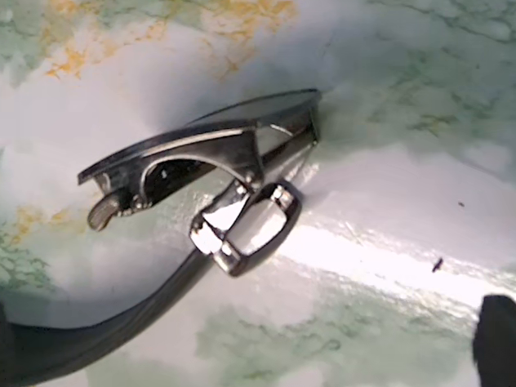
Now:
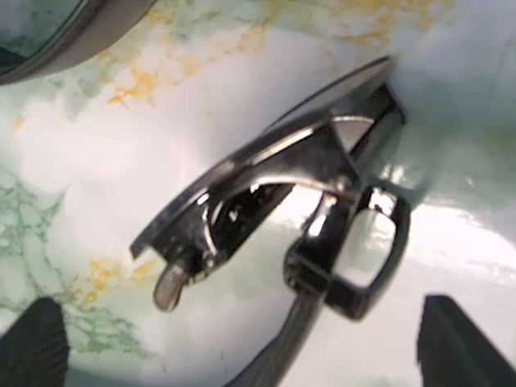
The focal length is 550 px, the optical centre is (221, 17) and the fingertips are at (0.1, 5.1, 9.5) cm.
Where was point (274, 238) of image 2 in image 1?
[184, 201]
